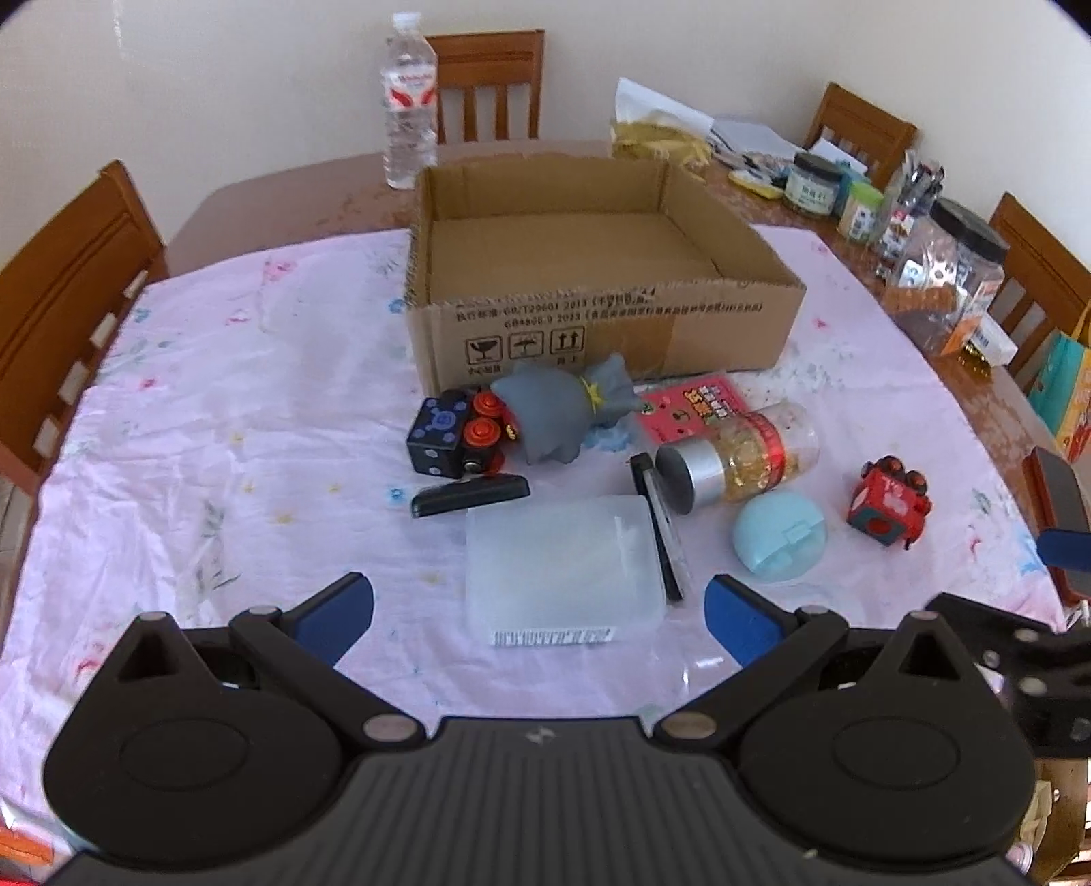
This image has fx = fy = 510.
What gripper opening do I need for the frosted white plastic box located at (554, 573)? 82 millimeters
How far is the frosted white plastic box located at (554, 573) from me, looking through this camera? 206 millimeters
The frosted white plastic box located at (554, 573) and the grey toy located at (551, 407): distance? 94 millimeters
